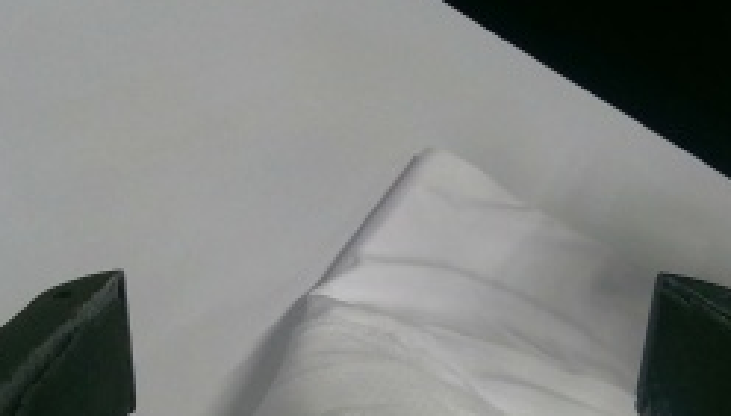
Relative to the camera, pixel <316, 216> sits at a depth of two hundred fifty-eight millimetres.
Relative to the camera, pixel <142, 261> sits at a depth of two hundred four millimetres.
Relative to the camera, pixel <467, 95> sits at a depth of three hundred ninety-eight millimetres.
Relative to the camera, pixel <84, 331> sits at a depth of seventy-nine millimetres.
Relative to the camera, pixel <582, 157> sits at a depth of four hundred millimetres.
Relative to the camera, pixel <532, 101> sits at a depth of four hundred thirty-two millimetres.
